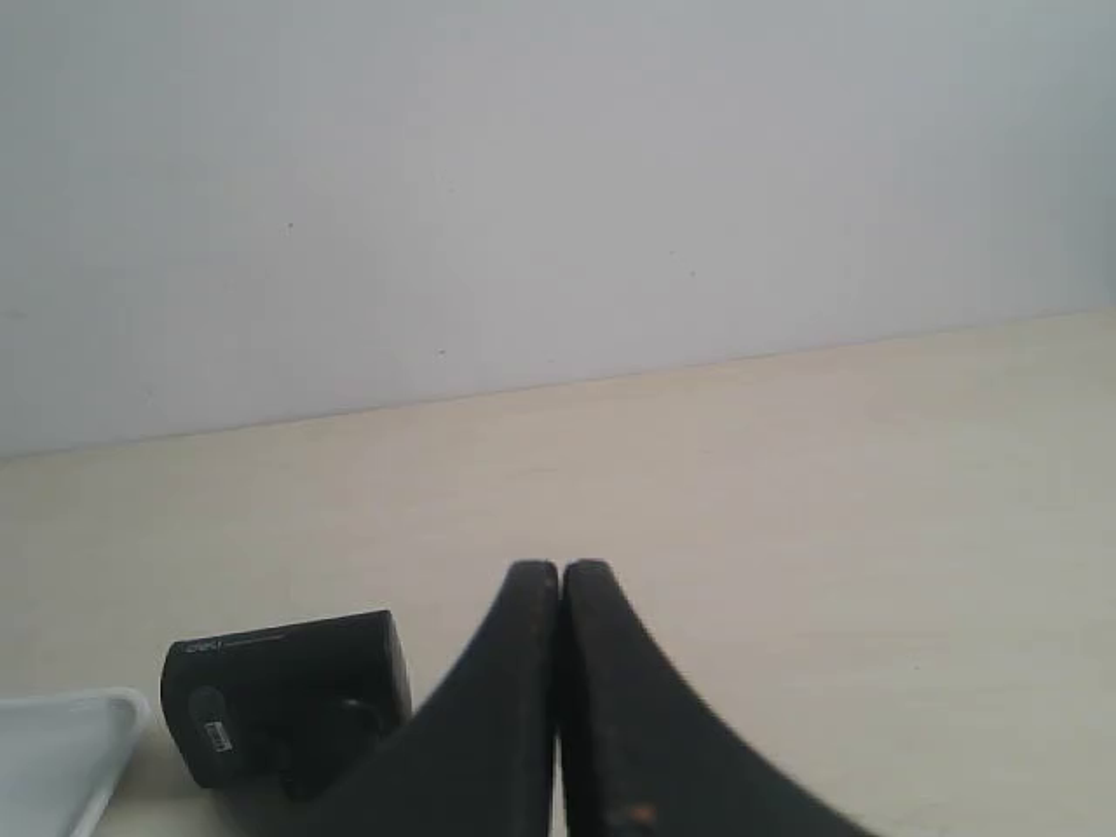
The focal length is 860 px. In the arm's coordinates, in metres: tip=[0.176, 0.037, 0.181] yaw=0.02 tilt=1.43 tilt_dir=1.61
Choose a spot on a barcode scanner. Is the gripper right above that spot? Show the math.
Barcode scanner: pixel (288, 689)
Spot straight below the gripper: below the image
Gap right in the image ≈ -0.138 m
Gap up in the image ≈ 0.165 m
Image right, in the arm's axes = (cos(yaw), sin(yaw)) = (cos(0.02), sin(0.02)) = (1.000, 0.020)
Image up, in the arm's axes = (-sin(yaw), cos(yaw)) = (-0.020, 1.000)
Move = gap right × image right + gap up × image up = -0.138 × (1.000, 0.020) + 0.165 × (-0.020, 1.000) = (-0.141, 0.162) m
Goal = tip + move = (0.176, 0.037) + (-0.141, 0.162) = (0.035, 0.199) m
Length of the move = √((-0.141)² + 0.162²) = 0.215 m
Lined up (within 0.02 m)? 0.215 ≥ 0.02, so no
